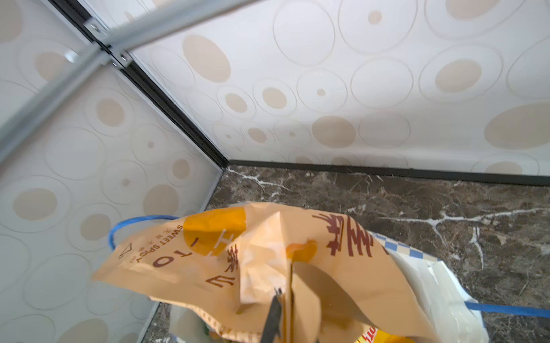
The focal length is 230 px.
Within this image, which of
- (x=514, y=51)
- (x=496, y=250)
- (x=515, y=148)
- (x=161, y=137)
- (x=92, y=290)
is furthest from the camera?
(x=161, y=137)

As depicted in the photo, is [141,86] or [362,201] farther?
[141,86]

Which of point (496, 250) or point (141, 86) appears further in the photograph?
point (141, 86)

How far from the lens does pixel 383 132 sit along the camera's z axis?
1.567ft

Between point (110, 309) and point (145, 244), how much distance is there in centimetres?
56.5

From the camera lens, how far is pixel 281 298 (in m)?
0.086

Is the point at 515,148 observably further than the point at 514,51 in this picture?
Yes

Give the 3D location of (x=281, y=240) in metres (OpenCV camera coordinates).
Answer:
(0.004, 0.032, 0.112)

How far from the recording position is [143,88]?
60.0 cm

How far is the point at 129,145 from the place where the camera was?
0.599m

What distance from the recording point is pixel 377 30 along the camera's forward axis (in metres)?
0.326

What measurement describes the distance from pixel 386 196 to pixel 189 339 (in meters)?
0.441

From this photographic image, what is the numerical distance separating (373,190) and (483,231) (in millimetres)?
206

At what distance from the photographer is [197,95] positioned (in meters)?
0.604

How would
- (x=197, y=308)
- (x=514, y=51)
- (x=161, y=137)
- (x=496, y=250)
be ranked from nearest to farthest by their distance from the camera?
1. (x=197, y=308)
2. (x=514, y=51)
3. (x=496, y=250)
4. (x=161, y=137)

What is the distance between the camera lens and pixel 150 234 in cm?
19.4

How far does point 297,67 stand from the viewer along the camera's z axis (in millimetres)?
428

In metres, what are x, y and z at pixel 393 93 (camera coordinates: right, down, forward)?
(0.216, -0.133, 0.397)

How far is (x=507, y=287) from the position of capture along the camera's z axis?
1.087 feet

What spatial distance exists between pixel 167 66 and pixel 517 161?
2.508 ft

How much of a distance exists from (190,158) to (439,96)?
675mm

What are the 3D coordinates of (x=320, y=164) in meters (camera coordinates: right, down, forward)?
(0.134, -0.017, 0.640)

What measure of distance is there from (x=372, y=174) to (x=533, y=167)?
0.292m
